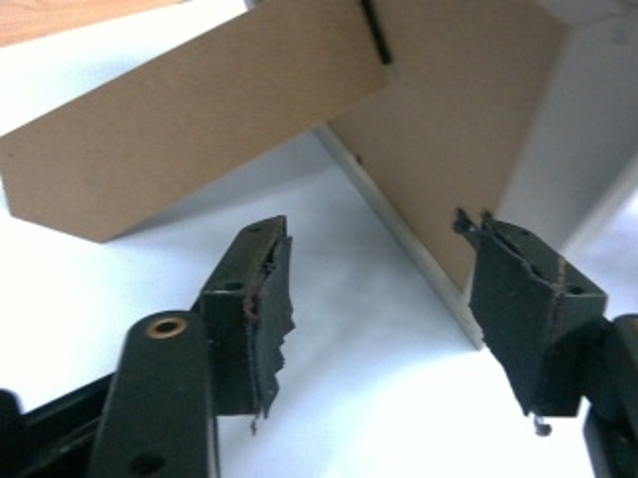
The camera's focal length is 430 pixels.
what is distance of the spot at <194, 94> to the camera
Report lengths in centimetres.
About 16.9 centimetres
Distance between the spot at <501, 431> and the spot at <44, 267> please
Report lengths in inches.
About 9.0 inches
